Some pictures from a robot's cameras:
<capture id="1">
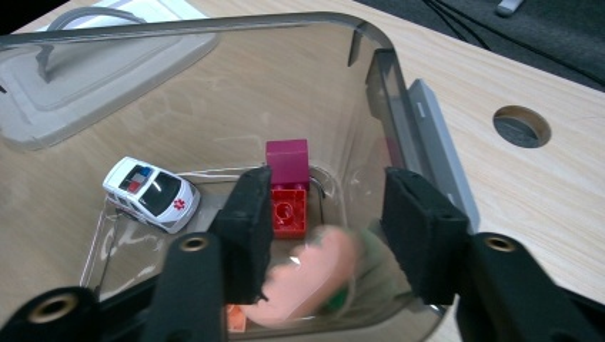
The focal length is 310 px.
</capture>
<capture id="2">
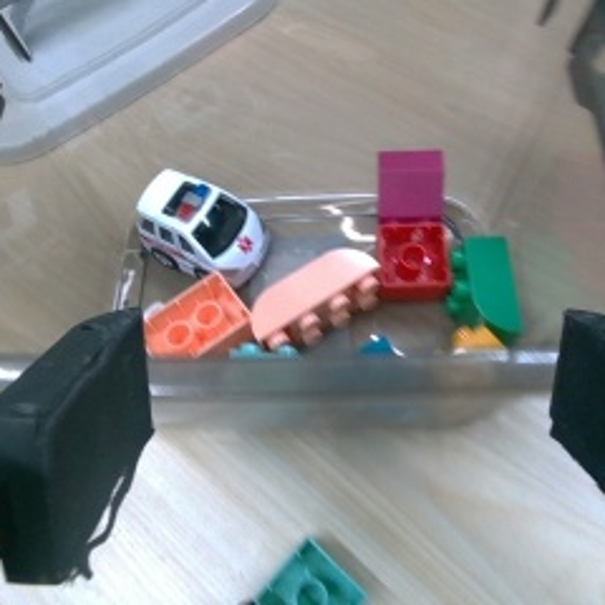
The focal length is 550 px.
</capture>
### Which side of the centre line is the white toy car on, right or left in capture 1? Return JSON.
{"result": "left"}

